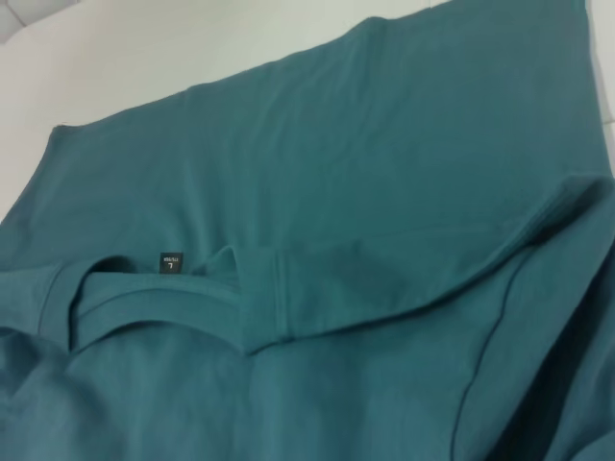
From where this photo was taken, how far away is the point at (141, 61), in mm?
704 mm
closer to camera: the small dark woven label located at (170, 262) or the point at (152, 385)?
the point at (152, 385)
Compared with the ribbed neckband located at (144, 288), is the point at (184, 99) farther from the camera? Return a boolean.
true
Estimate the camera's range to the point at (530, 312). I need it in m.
0.270 m
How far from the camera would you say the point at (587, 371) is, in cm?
24.2 cm
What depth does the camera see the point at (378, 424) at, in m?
0.266 m
